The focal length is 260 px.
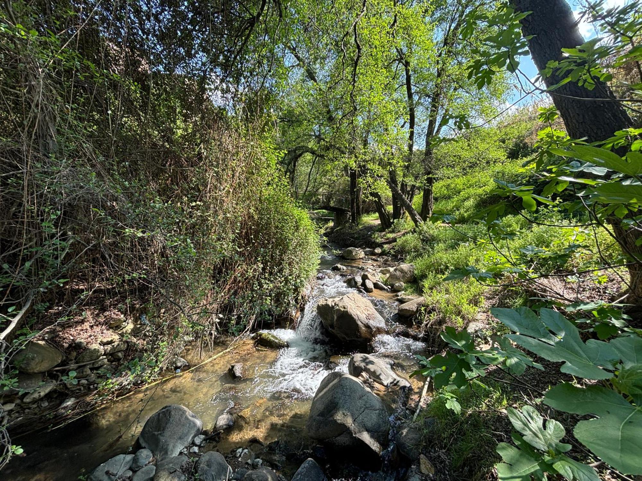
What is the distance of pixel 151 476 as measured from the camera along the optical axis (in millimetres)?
2375

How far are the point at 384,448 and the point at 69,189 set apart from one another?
365 centimetres

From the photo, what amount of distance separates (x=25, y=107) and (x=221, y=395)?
11.8 feet

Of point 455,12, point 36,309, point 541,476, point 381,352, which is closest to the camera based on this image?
point 541,476

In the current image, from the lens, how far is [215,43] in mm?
2818

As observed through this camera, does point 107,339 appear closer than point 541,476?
No

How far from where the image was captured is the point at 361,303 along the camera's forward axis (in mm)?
4941

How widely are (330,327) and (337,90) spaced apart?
5.01 metres

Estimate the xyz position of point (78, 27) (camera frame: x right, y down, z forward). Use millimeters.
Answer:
(-2185, -1922, 2303)

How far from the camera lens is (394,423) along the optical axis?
2.79 m

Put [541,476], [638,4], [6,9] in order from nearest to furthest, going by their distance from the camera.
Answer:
[541,476]
[638,4]
[6,9]

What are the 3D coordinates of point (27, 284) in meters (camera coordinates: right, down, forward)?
(-2.36, 0.35, 2.06)

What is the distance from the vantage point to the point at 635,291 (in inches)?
92.2

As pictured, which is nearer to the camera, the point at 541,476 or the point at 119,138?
the point at 541,476

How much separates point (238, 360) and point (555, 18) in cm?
522

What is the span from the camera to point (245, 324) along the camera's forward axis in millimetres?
4441

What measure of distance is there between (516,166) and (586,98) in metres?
9.54

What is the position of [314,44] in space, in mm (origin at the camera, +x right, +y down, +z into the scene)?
(-81, -2546, 3324)

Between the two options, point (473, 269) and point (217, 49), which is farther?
point (217, 49)

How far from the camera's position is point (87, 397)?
9.52ft

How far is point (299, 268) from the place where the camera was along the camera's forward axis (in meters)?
5.16

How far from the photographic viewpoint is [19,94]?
203cm

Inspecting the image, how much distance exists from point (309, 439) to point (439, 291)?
139 inches
